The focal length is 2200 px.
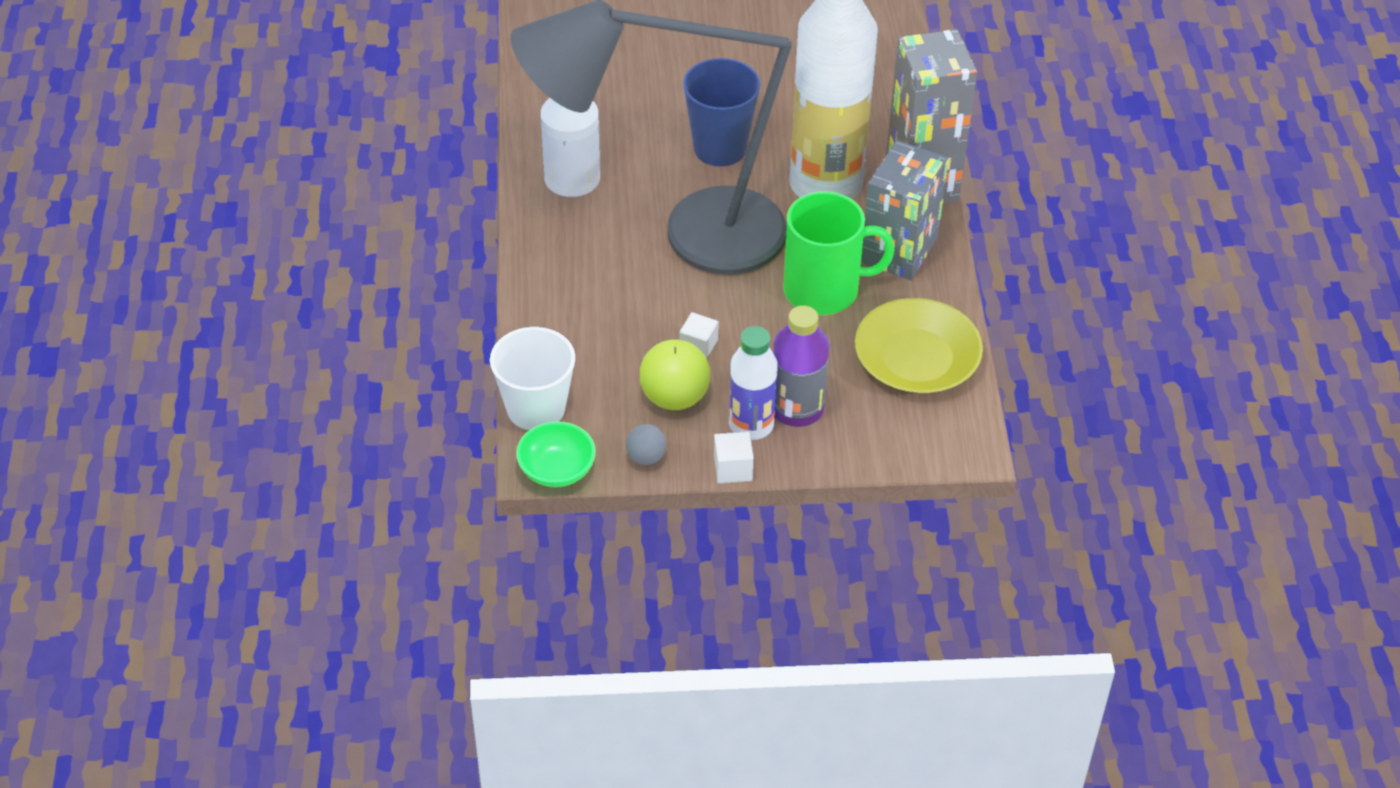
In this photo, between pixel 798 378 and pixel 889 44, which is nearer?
pixel 798 378

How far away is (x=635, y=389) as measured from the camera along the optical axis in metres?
2.40

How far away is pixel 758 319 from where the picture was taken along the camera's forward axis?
8.099ft

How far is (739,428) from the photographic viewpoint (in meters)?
2.35

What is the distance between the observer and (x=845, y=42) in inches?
94.84

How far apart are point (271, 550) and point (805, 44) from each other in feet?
4.59

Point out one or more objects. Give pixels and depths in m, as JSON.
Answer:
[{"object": "cup", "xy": [533, 375], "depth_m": 2.383}]

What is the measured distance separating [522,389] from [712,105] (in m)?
0.53

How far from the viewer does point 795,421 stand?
235.9cm

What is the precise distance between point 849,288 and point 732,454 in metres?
0.28

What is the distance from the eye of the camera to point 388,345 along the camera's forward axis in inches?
145.10

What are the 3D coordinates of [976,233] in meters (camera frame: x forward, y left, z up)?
(3.877, -0.488, 0.283)

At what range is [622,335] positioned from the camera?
2450 mm

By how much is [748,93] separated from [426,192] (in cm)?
142.6

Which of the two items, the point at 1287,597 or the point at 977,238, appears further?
the point at 977,238

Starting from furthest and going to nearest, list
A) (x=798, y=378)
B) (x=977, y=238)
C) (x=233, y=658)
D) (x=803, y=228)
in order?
(x=977, y=238) > (x=233, y=658) > (x=803, y=228) > (x=798, y=378)

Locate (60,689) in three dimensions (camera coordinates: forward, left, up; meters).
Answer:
(3.232, 0.941, -0.435)

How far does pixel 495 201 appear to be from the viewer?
391.5 centimetres
